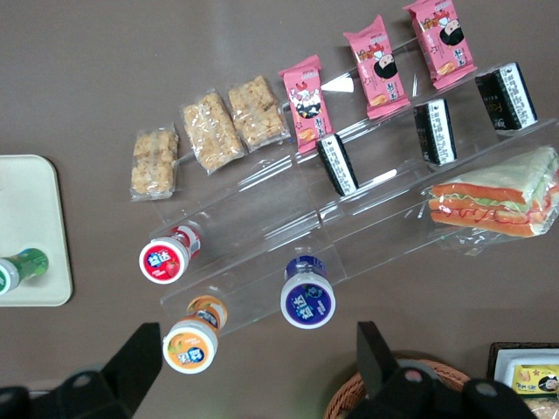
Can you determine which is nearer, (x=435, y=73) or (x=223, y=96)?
(x=435, y=73)

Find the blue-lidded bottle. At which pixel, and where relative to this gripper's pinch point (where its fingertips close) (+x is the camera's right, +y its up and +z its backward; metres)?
(307, 298), offset (0.034, -0.034, -0.179)

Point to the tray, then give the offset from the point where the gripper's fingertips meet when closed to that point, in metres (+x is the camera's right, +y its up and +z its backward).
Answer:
(26, 201), offset (-0.428, 0.068, -0.414)

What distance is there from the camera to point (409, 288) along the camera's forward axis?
0.57 m

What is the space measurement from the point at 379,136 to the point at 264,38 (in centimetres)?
23.2

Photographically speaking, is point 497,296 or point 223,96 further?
point 497,296

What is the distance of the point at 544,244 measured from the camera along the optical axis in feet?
1.80

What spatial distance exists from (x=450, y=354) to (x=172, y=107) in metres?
0.63

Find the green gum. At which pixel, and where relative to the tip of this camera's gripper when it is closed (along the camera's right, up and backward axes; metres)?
(21, 269), offset (-0.405, -0.041, -0.372)

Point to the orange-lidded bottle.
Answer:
(190,343)

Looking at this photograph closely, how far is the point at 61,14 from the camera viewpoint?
51.5 centimetres

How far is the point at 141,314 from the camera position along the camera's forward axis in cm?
59.9

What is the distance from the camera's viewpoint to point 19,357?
0.62 m

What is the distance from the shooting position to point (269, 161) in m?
0.54

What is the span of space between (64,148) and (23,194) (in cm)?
11.0

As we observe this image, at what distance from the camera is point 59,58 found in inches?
20.74

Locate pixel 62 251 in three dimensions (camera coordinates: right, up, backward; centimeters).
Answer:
(-38.4, -7.3, -57.9)

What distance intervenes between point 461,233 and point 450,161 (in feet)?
0.28

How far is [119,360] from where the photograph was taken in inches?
4.25

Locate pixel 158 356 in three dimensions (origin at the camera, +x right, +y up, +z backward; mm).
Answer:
(-51, -60, -137)

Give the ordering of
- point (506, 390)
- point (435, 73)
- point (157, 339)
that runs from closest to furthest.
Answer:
1. point (506, 390)
2. point (157, 339)
3. point (435, 73)
